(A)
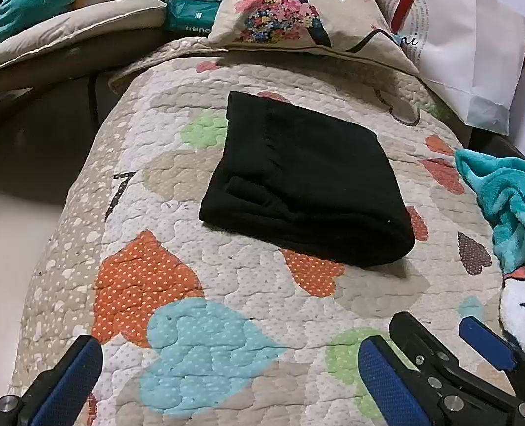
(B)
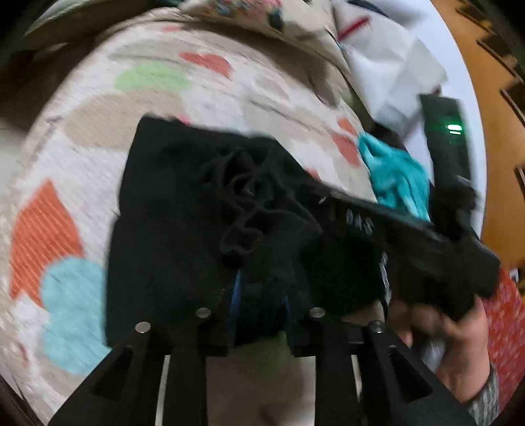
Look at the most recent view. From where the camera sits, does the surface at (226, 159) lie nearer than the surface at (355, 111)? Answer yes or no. yes
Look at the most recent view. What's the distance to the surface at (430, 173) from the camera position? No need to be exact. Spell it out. forty-nine centimetres
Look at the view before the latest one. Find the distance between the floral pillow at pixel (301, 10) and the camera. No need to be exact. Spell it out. forty-four centimetres
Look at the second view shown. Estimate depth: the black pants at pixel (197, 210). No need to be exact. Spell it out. fourteen centimetres
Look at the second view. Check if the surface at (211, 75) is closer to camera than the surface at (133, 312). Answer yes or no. no
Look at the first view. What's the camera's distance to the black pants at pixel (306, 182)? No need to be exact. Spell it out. twenty-six centimetres
